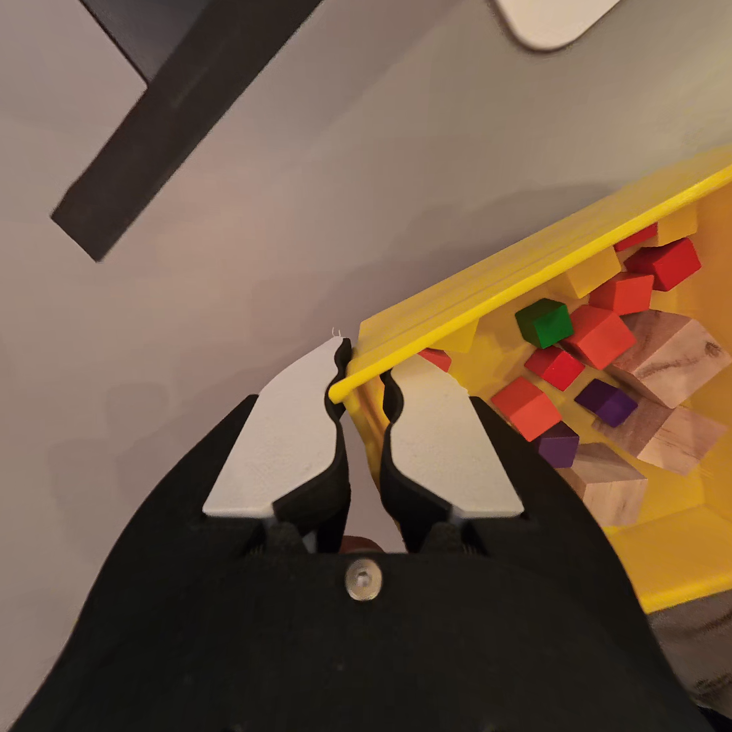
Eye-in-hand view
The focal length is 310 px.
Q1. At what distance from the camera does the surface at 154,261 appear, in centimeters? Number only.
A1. 25.2

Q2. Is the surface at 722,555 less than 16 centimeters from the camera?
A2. No

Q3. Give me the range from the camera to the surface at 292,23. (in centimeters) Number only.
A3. 20.0

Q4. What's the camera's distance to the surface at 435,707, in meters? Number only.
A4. 0.038

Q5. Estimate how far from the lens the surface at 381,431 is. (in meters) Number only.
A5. 0.123

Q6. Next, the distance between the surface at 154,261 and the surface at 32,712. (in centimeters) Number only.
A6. 28.1

